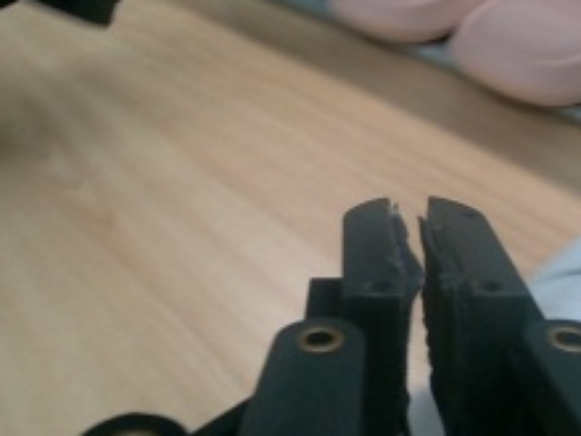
The camera sees point (x=72, y=297) at a depth of 280mm.
Along the camera's viewing axis, point (x=54, y=302) is 281mm out.
The 3D distance between point (x=91, y=252) and point (x=487, y=138) comes to 210mm.
The image puts point (x=220, y=276) at a depth of 270mm.
